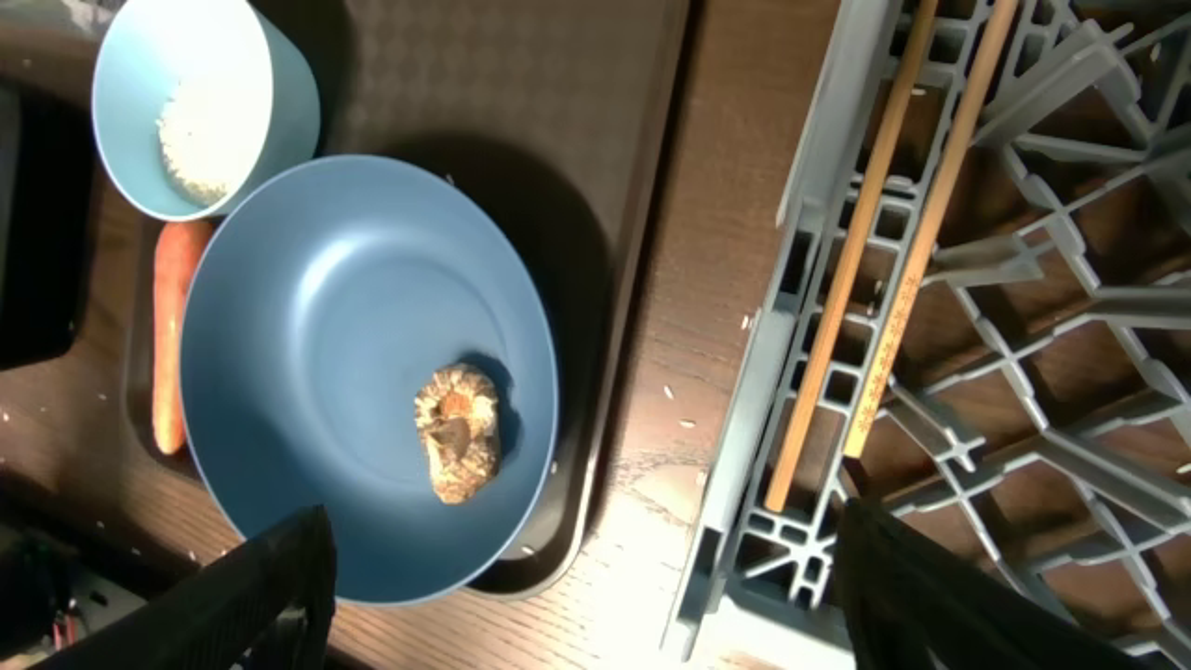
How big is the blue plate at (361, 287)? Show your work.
True span ≈ 19.8 cm
Opposite edges: (369, 157), (369, 602)
Span in pixels = 602 − 157 = 445 px
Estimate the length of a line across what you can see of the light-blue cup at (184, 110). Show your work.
True span ≈ 11.7 cm
Opposite edges: (92, 110), (319, 110)
Span in pixels = 319 − 92 = 227 px
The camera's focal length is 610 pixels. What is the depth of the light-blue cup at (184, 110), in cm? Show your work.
Distance = focal length × true span / span in pixels = 610 × 11.7 / 227 = 31.4 cm
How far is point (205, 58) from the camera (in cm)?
32.5
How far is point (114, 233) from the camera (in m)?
0.377
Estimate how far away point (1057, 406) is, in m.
0.230
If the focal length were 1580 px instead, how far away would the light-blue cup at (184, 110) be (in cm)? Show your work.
Distance = focal length × true span / span in pixels = 1580 × 11.7 / 227 = 81.4 cm
